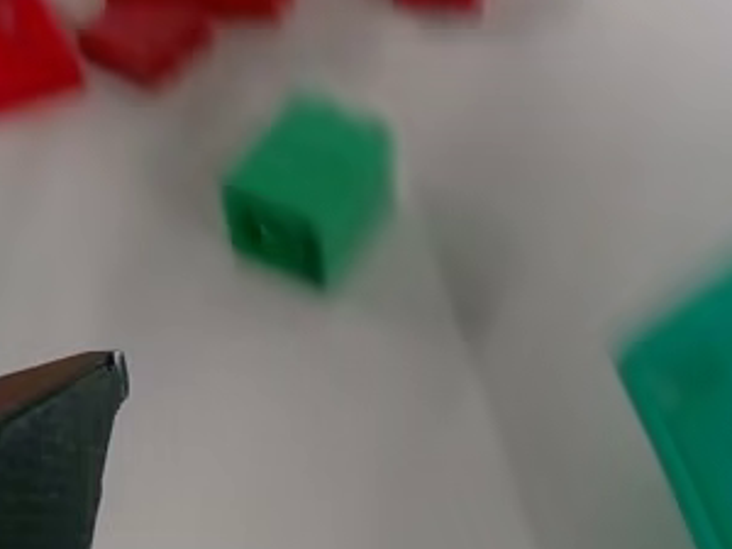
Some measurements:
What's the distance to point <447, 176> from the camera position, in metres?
Roughly 0.266m.
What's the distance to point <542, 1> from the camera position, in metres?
Roughly 0.308m.
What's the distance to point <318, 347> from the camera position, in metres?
Roughly 0.237m.
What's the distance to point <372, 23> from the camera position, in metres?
Roughly 0.303m.
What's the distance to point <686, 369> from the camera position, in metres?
Roughly 0.175m.
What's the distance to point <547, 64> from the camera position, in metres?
Roughly 0.293m.
